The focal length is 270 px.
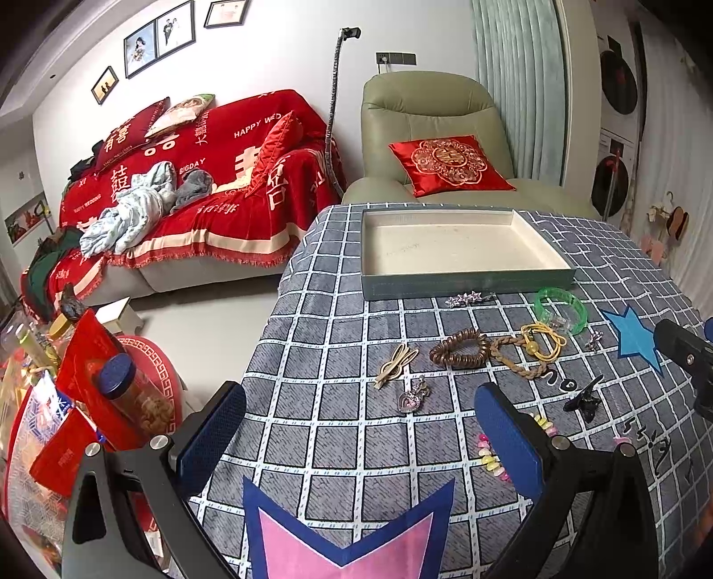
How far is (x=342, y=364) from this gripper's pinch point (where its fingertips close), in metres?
0.126

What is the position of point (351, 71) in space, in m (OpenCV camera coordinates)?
(-0.052, -1.441, 1.250)

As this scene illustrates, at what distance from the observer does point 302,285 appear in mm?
346

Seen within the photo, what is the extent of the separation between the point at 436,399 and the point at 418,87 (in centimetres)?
142.9

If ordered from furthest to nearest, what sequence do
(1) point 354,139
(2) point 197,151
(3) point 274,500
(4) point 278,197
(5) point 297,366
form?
(1) point 354,139 > (2) point 197,151 > (4) point 278,197 > (5) point 297,366 > (3) point 274,500

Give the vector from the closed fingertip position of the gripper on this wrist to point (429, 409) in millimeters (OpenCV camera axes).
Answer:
(56, 50, 76)

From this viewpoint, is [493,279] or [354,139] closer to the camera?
[493,279]

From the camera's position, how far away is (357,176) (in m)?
1.657

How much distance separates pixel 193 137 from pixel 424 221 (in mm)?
1575

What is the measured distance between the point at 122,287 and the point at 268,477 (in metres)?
1.503

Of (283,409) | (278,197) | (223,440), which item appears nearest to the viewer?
(223,440)

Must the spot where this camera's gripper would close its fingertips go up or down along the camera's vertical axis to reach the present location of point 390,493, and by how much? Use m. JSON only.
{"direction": "down", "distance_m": 0.095}

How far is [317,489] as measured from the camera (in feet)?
0.536

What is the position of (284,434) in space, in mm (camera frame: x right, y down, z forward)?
(-62, 105, 200)

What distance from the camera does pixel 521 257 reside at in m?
0.364

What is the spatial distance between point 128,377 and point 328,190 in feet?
2.696

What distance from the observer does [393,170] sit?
1.117m

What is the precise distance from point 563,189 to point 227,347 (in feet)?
5.080

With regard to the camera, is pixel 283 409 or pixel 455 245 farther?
pixel 455 245

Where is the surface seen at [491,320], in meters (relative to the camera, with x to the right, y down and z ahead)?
(0.143, 0.018, 0.275)

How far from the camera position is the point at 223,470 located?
171mm

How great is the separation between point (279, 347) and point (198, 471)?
0.209 meters

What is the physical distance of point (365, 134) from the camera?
3.797 ft

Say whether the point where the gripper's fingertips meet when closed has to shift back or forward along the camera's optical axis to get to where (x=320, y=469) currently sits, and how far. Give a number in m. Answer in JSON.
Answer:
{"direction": "forward", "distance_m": 0.046}

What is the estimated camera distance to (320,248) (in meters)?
0.413

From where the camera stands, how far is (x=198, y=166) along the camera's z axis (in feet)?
4.149

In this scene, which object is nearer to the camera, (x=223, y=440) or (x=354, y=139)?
(x=223, y=440)
